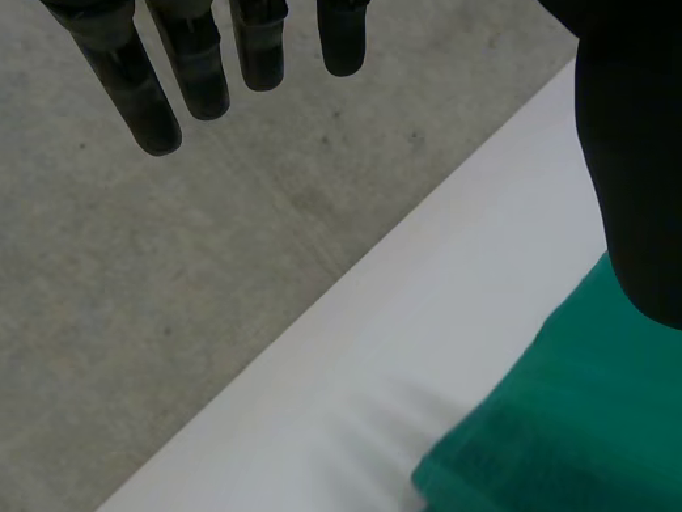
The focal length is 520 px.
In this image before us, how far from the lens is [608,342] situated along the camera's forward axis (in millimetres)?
273

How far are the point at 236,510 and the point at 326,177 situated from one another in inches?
16.67

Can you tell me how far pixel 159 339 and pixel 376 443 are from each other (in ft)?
1.191

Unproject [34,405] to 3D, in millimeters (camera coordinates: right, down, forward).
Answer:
(-335, 164, 566)

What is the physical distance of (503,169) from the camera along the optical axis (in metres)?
0.605

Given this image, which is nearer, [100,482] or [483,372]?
[483,372]

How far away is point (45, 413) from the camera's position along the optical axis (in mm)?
569

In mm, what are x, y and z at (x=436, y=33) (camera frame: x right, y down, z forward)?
(138, -320, 738)

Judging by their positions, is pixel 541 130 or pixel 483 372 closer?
pixel 483 372

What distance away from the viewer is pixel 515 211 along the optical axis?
485 mm

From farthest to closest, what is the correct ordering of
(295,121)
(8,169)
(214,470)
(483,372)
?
(295,121), (8,169), (214,470), (483,372)

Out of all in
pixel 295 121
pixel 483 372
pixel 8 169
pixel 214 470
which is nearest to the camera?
pixel 483 372

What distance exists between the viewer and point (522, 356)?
12.04 inches

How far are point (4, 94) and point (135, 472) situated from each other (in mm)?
441

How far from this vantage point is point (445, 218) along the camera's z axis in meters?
0.601

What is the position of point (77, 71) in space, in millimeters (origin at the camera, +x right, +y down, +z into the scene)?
(-289, -203, 574)

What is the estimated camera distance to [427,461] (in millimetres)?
288

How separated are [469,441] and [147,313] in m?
0.444

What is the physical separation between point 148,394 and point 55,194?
0.249 metres

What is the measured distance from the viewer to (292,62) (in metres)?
0.662

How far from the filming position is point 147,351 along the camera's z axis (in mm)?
607

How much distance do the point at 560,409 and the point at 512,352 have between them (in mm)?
65
